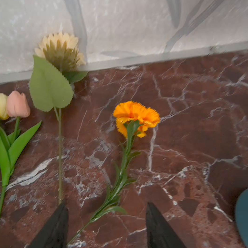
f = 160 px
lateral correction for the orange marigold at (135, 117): Right.
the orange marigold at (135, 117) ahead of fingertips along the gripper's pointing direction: 15.6 cm.
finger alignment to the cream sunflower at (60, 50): Left 8.4 cm, up 6.8 cm.
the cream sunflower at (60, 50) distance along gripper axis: 26.4 cm.
